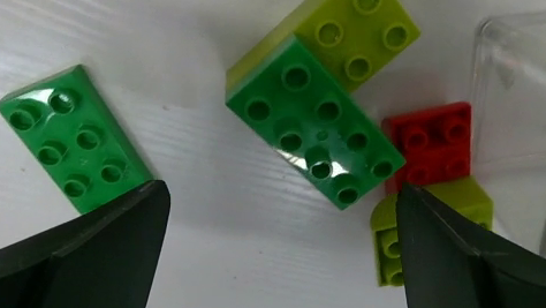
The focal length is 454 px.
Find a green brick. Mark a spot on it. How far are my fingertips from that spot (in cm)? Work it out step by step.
Where the fingertips would meet: pixel (273, 193), depth ~ 14.9 cm
Green brick: pixel (315, 132), depth ~ 15.5 cm
Forward = object depth - fingertip depth = 15.5 - 14.9 = 0.6 cm
Right of the fingertips ~ 1.5 cm
Down from the fingertips ~ -2.0 cm
Distance = sqrt(forward**2 + right**2 + down**2) = sqrt(0.6**2 + 1.5**2 + (-2.0)**2) = 2.6 cm
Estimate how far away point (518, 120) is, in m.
0.199
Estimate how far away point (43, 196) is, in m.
0.188
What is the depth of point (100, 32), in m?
0.160
